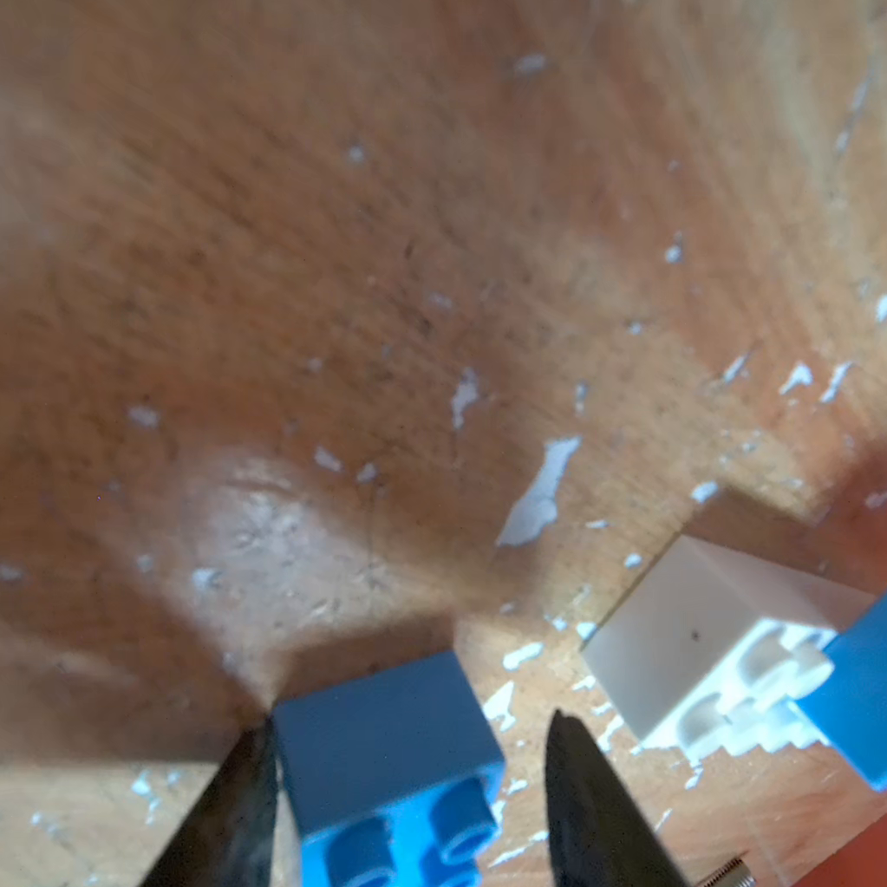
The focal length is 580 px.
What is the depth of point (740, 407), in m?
0.093
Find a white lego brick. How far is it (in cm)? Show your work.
Position in the image: (701, 659)
Edges: (609, 618), (813, 690)
Size in the image = sqrt((813 - 609)^2 + (690 - 618)^2) = 216 px
True size: about 4.1 cm
Depth = focal length * true size / size in the image = 580 * 4.1 / 216 = 11.0 cm
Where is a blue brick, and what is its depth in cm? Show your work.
Position in the image: (394, 764)
Edges: (297, 825), (492, 798)
Size in the image = sqrt((492 - 297)^2 + (825 - 798)^2) = 197 px
True size: about 2.9 cm
Depth = focal length * true size / size in the image = 580 * 2.9 / 197 = 8.5 cm
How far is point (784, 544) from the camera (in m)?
0.127
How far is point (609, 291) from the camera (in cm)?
7.1
